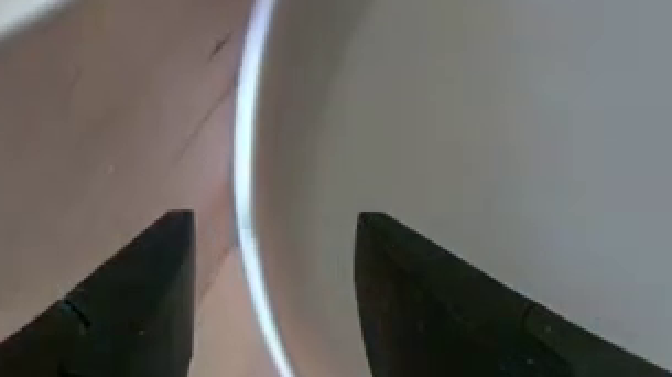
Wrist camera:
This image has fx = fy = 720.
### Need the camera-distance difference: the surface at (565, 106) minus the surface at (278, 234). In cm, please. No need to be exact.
4 cm.

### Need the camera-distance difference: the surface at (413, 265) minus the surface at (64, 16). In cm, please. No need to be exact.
-3 cm.

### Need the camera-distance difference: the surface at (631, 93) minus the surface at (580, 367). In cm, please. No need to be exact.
12 cm.

